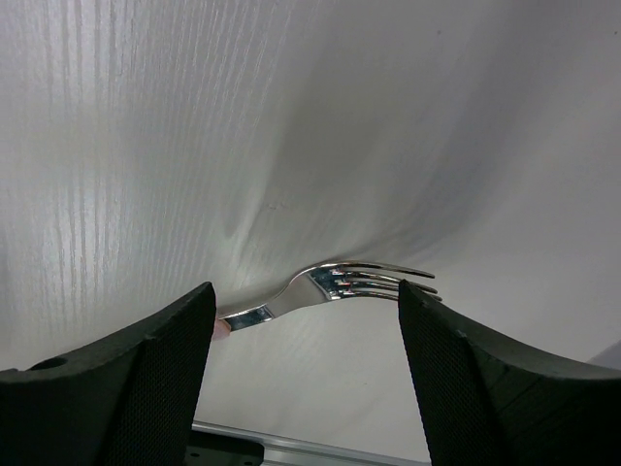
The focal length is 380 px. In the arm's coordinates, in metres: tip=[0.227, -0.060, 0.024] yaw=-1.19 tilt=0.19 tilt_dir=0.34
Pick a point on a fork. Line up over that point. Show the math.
Fork: pixel (326, 282)
Going straight down, the gripper lands at: (303, 257)
Offset right in the image ≈ 0.009 m
Offset up in the image ≈ -0.014 m
Image right, in the arm's axes = (cos(yaw), sin(yaw)) = (cos(-1.19), sin(-1.19)) = (0.372, -0.928)
Image up, in the arm's axes = (-sin(yaw), cos(yaw)) = (0.928, 0.372)
Move = offset right × image right + offset up × image up = 0.009 × (0.372, -0.928) + (-0.014) × (0.928, 0.372) = (-0.010, -0.014) m
Target = tip + move = (0.227, -0.060) + (-0.010, -0.014) = (0.217, -0.074) m
Length of the move = √((-0.010)² + (-0.014)²) = 0.017 m
Lined up to begin with (within 0.02 m)? 0.017 < 0.02, so yes
